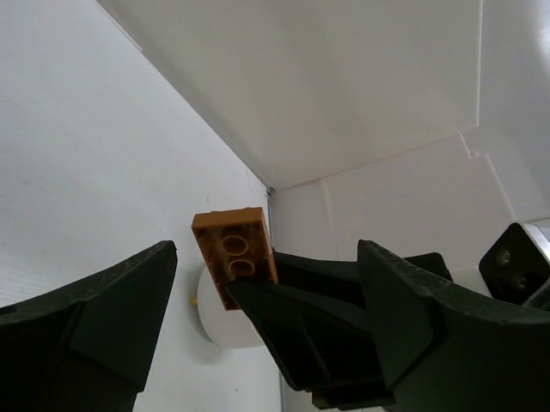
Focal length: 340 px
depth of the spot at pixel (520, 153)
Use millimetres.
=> 975 mm
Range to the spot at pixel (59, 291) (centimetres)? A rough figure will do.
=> 9 cm
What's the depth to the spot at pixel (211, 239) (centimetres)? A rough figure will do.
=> 15 cm
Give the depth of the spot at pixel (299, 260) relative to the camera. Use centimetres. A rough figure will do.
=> 18 cm
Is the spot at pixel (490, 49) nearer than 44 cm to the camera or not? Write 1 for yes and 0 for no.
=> 0
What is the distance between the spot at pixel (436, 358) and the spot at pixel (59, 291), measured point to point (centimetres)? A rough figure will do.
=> 10 cm
